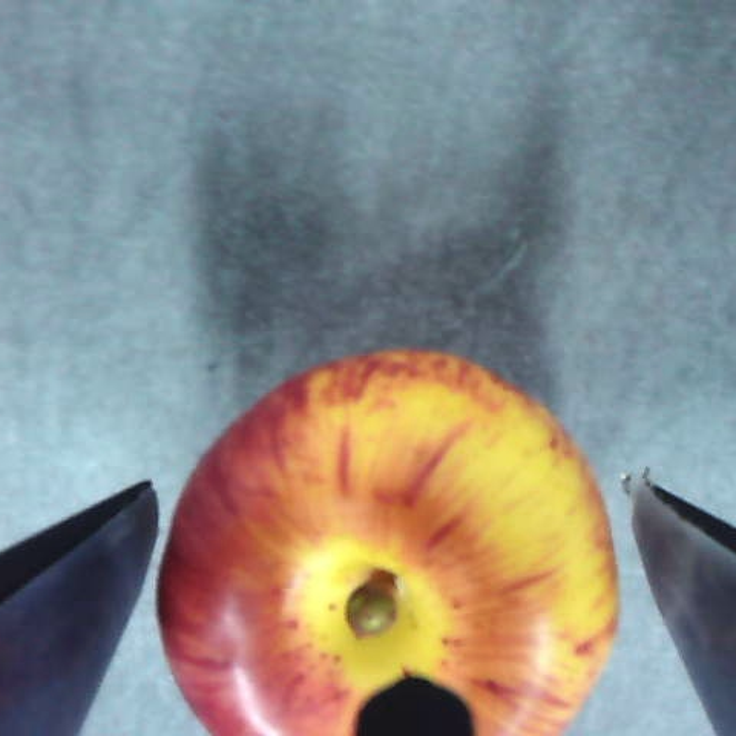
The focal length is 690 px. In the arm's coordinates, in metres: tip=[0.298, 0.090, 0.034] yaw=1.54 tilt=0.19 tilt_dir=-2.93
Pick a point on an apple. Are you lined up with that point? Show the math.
Apple: pixel (390, 537)
Where the gripper would land: (404, 499)
Gap right in the picture ≈ 0.000 m
Gap up in the picture ≈ 0.009 m, ignoring height (the point only appears below the landing spot because of the viewpoint)
Picture right, in the arm's axes = (cos(yaw), sin(yaw)) = (cos(1.54), sin(1.54)) = (0.031, 1.000)
Picture up, in the arm's axes = (-sin(yaw), cos(yaw)) = (-1.000, 0.031)
Move = gap right × picture right + gap up × picture up = 0.000 × (0.031, 1.000) + 0.009 × (-1.000, 0.031) = (-0.009, 0.000) m
New position = tip + move = (0.298, 0.090) + (-0.009, 0.000) = (0.289, 0.090) m
Distance to move = √((-0.009)² + 0.000²) = 0.009 m
Lined up (within 0.02 m)? 0.009 < 0.02, so yes
